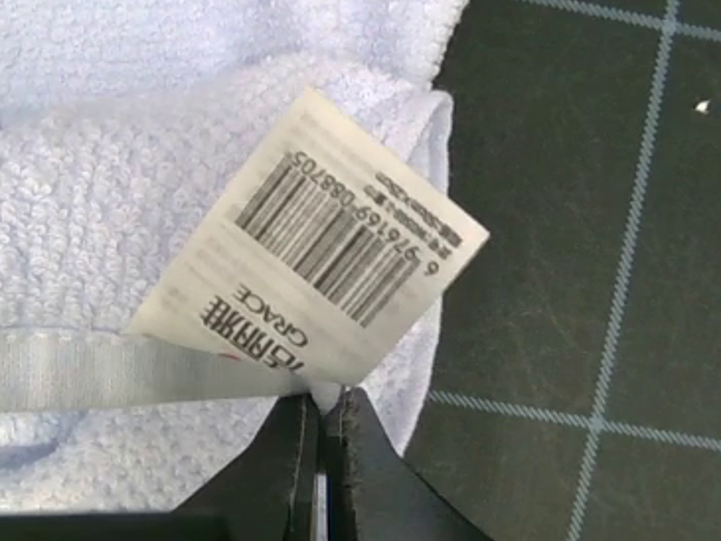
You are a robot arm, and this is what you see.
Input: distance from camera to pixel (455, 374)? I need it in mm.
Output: 204mm.
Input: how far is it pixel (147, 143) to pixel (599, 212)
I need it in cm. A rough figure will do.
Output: 13cm.
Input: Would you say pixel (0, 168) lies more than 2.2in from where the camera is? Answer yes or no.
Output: Yes.
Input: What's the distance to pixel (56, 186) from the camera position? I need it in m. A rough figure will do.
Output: 0.13m.
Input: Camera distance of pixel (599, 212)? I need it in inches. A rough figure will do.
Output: 8in.
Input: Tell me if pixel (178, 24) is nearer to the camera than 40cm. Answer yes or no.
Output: Yes.
